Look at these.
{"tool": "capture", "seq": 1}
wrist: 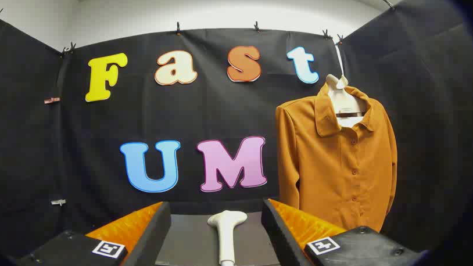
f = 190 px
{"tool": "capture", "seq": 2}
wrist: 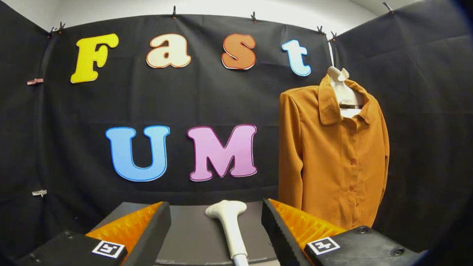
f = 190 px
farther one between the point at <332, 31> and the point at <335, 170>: the point at <332, 31>
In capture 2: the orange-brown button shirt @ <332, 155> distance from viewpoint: 49 cm
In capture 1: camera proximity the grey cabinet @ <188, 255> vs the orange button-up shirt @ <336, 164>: the grey cabinet
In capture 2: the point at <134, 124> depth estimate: 83 cm
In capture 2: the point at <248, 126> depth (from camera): 98 cm
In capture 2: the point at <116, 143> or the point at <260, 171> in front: the point at <116, 143>
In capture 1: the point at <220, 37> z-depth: 103 cm
